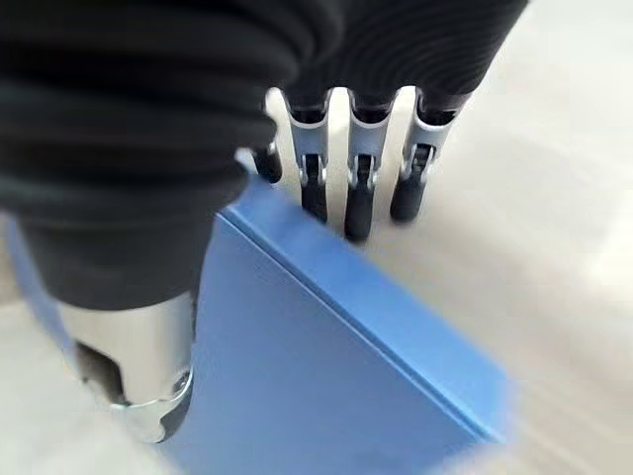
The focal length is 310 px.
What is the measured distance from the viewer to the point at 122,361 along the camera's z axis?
72mm

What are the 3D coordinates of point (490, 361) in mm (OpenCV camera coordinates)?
(72, 42, 120)

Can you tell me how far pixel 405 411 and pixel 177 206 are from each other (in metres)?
0.11

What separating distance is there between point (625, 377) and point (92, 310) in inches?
9.20

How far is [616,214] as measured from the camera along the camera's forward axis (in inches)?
6.36

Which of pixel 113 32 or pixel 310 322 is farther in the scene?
pixel 310 322

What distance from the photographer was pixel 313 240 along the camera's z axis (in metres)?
0.12

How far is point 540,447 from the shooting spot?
0.17 metres

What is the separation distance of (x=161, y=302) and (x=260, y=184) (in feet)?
0.27

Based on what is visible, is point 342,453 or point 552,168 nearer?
point 342,453

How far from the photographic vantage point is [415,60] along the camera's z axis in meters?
0.07

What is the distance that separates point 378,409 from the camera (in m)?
0.12

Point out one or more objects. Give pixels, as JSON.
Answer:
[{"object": "blue folder", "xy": [325, 376]}]

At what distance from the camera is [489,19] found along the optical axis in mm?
63

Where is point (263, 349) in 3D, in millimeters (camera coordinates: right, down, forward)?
(-17, 43, 136)

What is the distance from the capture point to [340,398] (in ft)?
0.42

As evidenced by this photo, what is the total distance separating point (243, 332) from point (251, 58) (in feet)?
0.36

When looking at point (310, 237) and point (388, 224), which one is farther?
point (388, 224)
